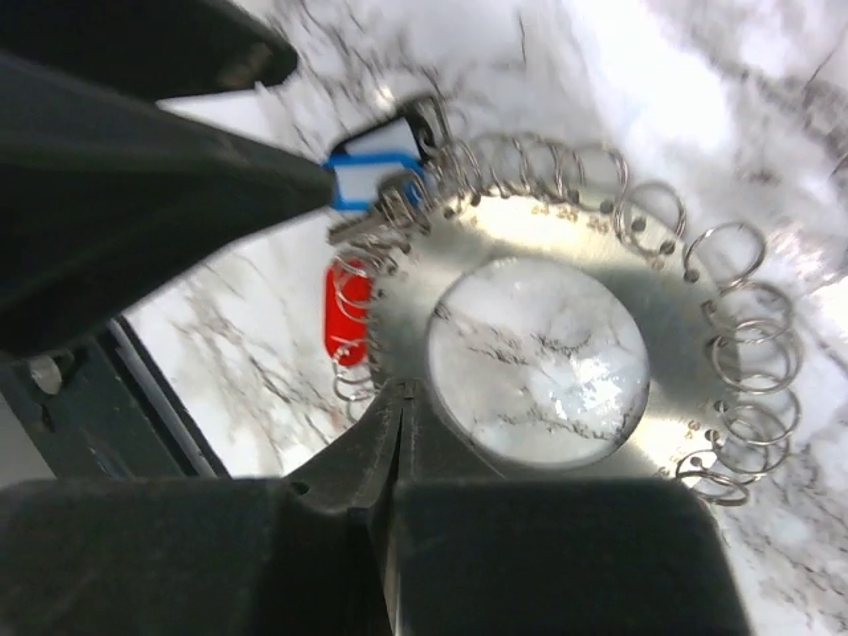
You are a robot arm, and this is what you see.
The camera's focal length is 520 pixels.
Q1. At what distance from the camera does the red key appear in millimetres? Tell me briefly.
A1. Looks like 224 millimetres.

Q2. How long is it, the red key in millimetres? Tell me briefly.
A2. Roughly 43 millimetres at its longest.

